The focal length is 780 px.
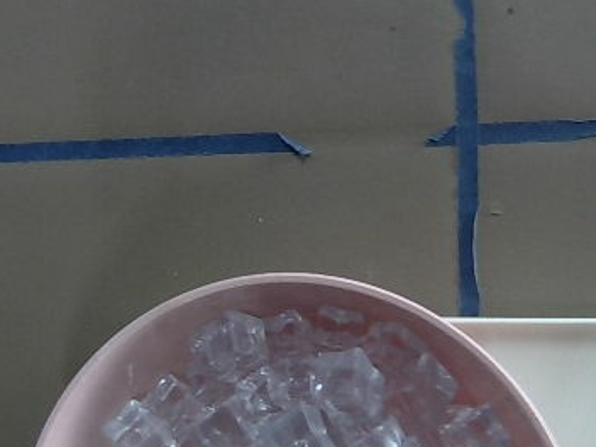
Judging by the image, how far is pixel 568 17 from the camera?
1.213 feet

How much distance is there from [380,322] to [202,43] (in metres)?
0.17

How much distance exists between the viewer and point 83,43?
0.41m

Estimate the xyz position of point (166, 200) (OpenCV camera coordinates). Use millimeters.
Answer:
(-66, -11, 395)

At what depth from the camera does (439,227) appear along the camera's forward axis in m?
0.37

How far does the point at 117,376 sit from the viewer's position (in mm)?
308

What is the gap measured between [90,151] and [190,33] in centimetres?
7.9

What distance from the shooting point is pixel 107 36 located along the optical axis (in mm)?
405

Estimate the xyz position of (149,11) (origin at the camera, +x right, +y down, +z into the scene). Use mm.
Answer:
(-75, -108, 402)

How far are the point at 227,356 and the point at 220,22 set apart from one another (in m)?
0.17

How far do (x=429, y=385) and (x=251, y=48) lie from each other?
0.617 feet

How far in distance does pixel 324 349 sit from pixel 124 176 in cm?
14.8

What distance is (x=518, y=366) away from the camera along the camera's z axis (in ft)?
1.18

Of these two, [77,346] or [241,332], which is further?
[77,346]

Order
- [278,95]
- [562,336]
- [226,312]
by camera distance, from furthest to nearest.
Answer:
[278,95], [562,336], [226,312]

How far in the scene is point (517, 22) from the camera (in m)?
0.37

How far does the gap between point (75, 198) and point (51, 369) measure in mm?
88

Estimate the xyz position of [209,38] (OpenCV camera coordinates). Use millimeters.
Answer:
(-45, -93, 396)

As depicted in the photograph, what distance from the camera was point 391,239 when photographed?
37.6 centimetres

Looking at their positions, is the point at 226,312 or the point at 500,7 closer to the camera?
the point at 226,312

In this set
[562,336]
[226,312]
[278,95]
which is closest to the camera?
[226,312]

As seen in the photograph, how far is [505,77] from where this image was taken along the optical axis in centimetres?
37.2

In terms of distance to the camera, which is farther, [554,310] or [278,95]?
[278,95]
